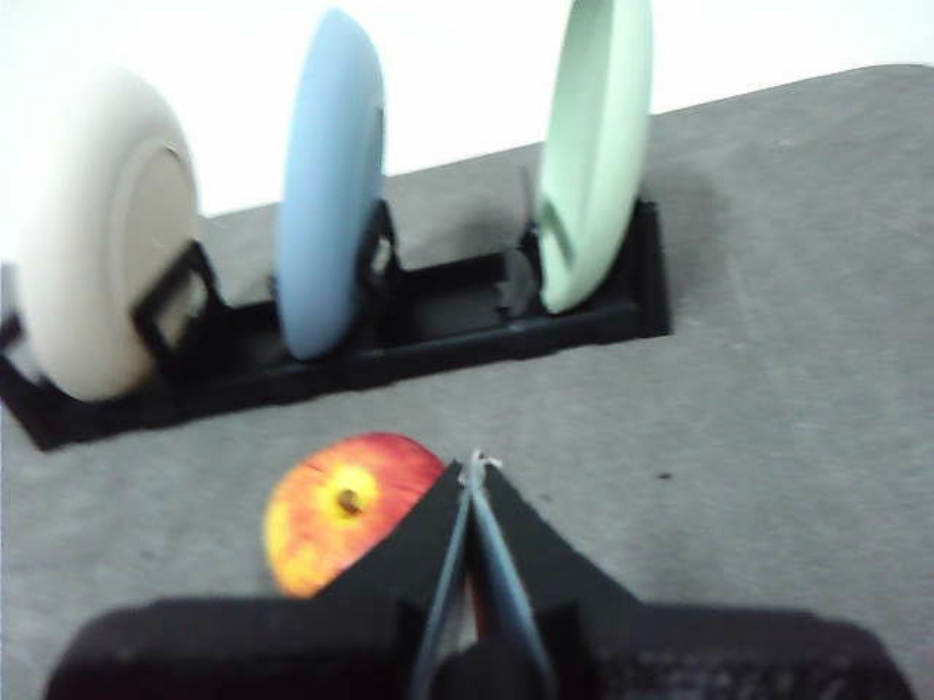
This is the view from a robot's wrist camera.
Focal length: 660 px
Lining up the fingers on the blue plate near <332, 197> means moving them 6.9 centimeters to the left and 2.6 centimeters up.
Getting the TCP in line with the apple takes 4.8 centimeters to the left and 6.1 centimeters down.
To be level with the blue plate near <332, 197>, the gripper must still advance 20.2 centimeters.
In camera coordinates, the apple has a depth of 23.2 centimeters.
